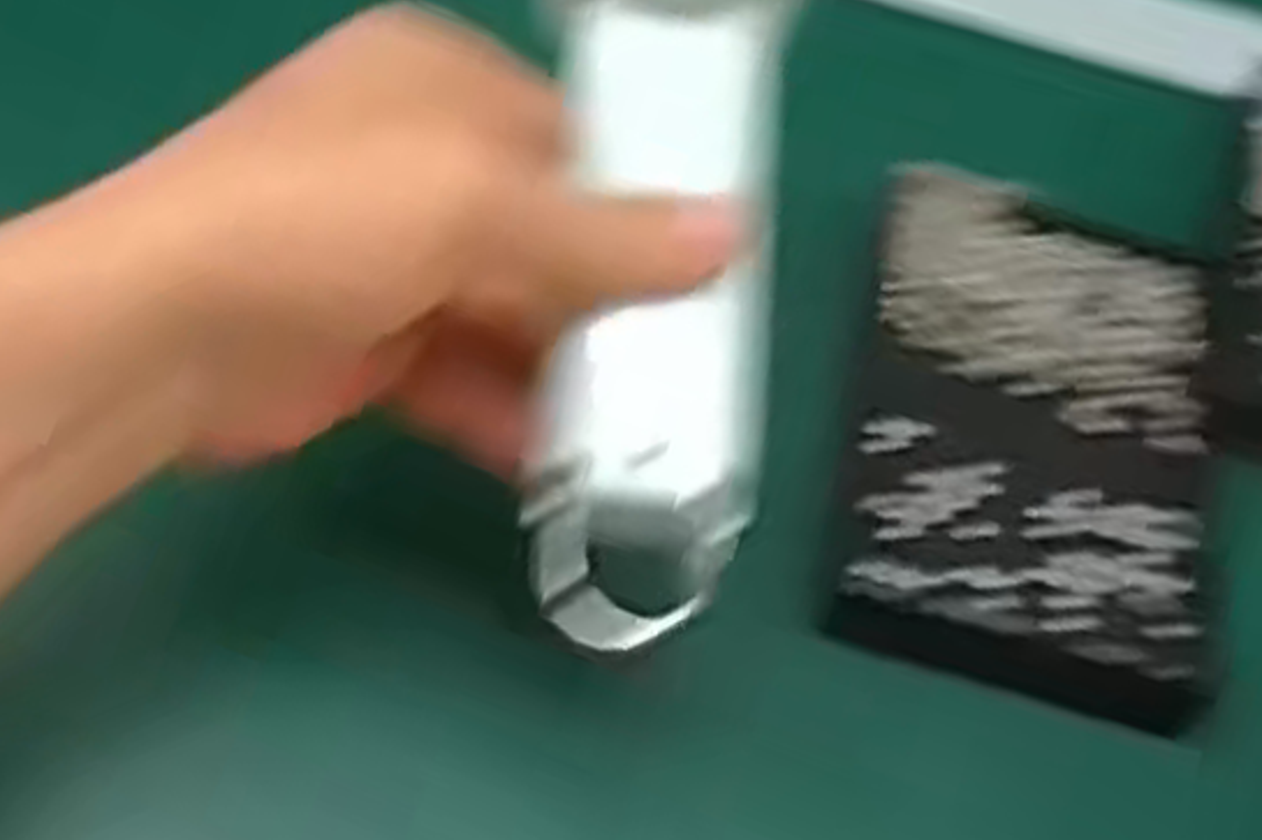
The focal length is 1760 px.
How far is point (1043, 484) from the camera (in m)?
0.45
